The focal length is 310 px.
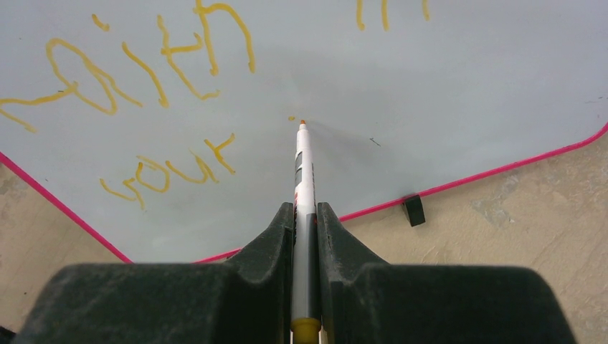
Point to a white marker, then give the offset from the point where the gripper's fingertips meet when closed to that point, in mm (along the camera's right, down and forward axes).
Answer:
(304, 172), offset (-1, -18, 8)

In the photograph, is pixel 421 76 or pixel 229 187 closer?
pixel 421 76

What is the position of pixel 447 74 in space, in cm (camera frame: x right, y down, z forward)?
(8.8, -6.6, 19.8)

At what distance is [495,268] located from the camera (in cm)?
3.4

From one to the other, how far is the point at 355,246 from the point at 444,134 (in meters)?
0.168

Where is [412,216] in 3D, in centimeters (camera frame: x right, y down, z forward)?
(8.6, 3.2, 26.0)

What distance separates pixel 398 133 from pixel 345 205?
7.4 cm

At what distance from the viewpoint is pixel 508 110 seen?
221mm

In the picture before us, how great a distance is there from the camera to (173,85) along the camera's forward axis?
186 mm

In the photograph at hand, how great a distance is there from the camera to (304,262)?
102mm

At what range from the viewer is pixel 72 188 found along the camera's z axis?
0.743 feet

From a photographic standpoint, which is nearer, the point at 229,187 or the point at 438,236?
the point at 229,187

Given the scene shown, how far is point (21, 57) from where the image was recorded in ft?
0.552

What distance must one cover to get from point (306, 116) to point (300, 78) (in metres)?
0.026

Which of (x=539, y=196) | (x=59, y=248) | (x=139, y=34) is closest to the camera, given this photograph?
(x=139, y=34)

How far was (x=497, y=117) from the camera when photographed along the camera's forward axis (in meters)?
0.224

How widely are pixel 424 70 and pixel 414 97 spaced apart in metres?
0.018

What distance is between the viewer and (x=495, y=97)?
21.3 cm
